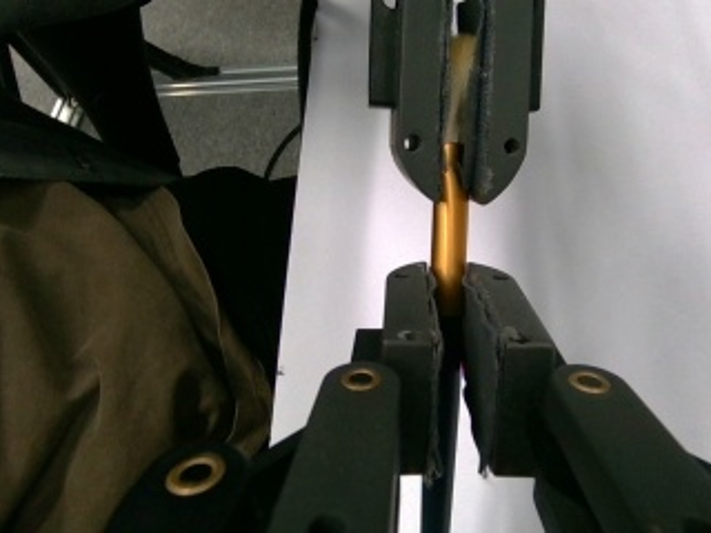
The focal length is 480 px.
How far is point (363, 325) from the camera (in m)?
0.205
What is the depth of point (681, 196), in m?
0.222
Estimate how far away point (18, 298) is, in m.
0.246
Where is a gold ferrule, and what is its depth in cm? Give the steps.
Location: (452, 209)
Edge pixels: (444, 314), (455, 146)
Apparent size = √((455 - 444)² + (314 - 146)²) = 168 px
Real size ≈ 3.2 cm
Distance = focal length × real size / apparent size = 480 × 3.2 / 168 = 9.1 cm
